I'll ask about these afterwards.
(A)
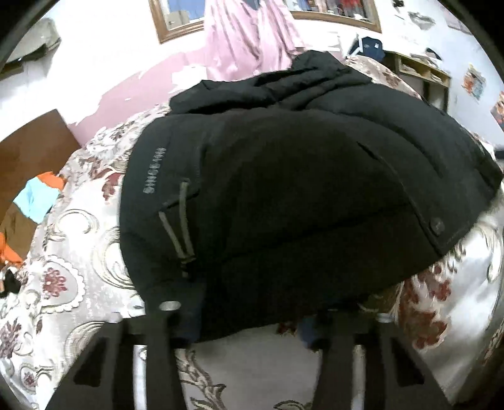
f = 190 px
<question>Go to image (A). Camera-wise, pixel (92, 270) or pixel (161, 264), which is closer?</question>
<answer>pixel (161, 264)</answer>
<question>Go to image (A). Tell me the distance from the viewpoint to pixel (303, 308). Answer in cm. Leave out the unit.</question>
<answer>8.1</answer>
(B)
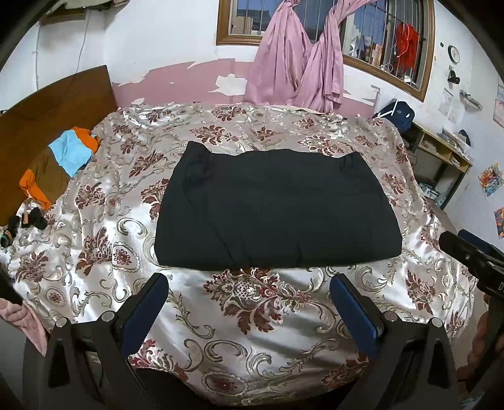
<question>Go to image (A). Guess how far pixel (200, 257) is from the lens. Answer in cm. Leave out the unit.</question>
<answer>11.0</answer>
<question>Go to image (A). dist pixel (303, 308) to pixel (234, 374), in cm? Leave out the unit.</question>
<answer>7.2</answer>
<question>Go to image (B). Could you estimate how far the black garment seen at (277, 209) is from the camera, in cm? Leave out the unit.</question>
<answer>34.9</answer>
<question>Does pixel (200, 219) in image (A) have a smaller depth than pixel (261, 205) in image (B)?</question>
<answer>yes</answer>
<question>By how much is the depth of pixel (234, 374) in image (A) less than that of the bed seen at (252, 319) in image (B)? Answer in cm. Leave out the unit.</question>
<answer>20.6</answer>
